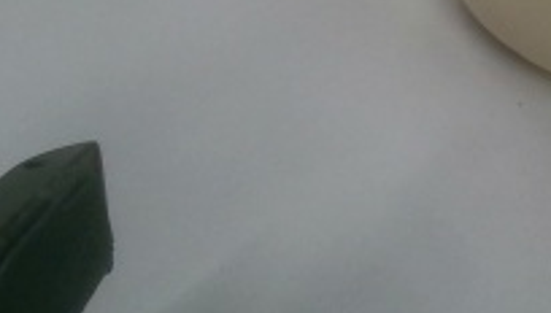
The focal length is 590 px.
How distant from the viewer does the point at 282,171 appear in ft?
0.494

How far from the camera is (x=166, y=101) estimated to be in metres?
0.162

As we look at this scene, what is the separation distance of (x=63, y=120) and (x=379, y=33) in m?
0.095

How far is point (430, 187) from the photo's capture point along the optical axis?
15.0 centimetres

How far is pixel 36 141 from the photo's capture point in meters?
0.153

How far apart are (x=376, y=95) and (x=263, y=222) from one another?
0.052 m

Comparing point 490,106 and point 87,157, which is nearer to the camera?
point 87,157

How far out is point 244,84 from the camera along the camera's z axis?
0.166m

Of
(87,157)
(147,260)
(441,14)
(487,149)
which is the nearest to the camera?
(87,157)

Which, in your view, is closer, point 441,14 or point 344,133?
point 344,133

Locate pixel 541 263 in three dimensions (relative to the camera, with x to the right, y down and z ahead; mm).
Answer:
(65, 26, 139)

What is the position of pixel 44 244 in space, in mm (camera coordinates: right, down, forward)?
(-30, 11, 78)

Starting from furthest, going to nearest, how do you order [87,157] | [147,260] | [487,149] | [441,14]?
[441,14] → [487,149] → [147,260] → [87,157]

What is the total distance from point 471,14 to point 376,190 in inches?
3.05

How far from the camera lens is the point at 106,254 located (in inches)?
3.92

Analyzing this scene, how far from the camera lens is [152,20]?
0.586ft

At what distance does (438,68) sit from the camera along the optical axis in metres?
0.173

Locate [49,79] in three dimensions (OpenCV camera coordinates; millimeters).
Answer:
(-62, -21, 164)

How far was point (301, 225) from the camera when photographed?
0.142 metres

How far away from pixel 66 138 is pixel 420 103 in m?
0.096

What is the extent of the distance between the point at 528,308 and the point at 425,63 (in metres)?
0.077

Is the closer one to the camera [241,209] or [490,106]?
[241,209]

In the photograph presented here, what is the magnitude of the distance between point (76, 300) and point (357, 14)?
5.11 inches
